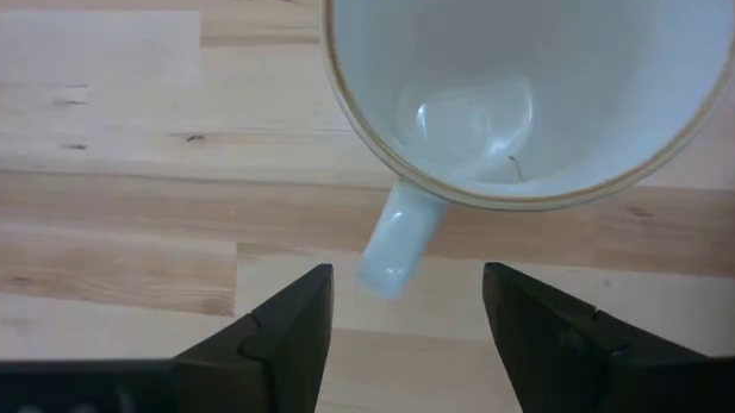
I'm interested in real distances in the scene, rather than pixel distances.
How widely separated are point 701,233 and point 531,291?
168 mm

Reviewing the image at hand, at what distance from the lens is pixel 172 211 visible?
0.228 metres

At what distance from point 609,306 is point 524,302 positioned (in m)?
0.150

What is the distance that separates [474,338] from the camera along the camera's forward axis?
206mm

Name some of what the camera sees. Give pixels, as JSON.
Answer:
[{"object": "cream mug", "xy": [527, 91]}]

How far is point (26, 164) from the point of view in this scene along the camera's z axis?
9.50 inches

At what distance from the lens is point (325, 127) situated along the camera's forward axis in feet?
0.703

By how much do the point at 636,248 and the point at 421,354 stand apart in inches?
4.90

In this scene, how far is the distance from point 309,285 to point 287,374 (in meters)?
0.026

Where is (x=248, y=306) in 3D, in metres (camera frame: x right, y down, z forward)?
(-0.069, 0.058, 0.223)

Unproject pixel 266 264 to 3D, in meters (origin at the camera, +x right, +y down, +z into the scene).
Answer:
(-0.058, 0.033, 0.221)

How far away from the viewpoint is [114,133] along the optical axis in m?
0.232

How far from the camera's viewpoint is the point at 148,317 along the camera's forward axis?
0.763 feet

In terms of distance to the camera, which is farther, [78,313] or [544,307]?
[78,313]

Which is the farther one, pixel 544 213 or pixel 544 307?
pixel 544 213

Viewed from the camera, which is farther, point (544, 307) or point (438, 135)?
point (438, 135)

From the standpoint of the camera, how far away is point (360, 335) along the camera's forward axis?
215mm

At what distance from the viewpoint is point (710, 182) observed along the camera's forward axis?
188 millimetres
